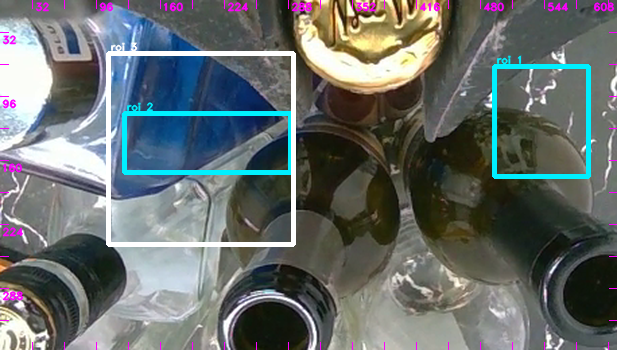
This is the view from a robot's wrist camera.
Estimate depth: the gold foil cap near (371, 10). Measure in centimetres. 10.0 cm
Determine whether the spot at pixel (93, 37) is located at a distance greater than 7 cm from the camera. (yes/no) Yes
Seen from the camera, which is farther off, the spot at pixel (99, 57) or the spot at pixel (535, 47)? The spot at pixel (99, 57)
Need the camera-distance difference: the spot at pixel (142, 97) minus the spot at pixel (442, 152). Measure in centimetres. -8.3 cm
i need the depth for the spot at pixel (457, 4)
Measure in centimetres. 10.2 cm
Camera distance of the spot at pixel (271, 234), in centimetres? 18.7 cm
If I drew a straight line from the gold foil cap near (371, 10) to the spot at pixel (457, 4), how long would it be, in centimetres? 1.6 cm
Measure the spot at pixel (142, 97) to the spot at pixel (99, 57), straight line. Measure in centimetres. 1.7 cm
